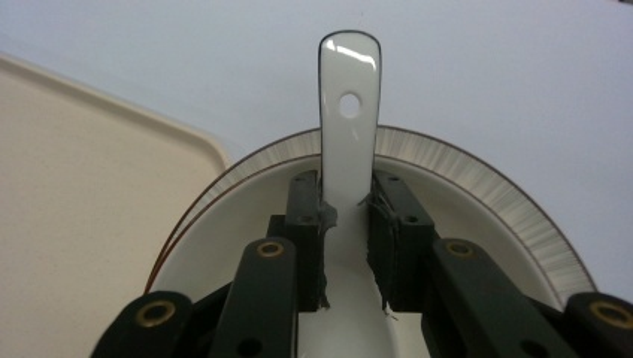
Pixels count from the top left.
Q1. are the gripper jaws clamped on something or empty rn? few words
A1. Clamped on something

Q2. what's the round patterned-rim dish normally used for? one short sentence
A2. It's normally used for holding or serving food.

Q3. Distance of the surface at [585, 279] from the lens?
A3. 133 mm.

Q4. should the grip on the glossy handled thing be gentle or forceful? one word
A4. Gentle

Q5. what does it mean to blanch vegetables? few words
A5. Boil briefly, then chill in ice water

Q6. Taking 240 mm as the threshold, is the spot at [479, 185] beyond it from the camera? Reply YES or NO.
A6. NO.

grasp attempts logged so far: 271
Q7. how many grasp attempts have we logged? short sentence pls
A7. We've logged 271 grasp attempts so far.

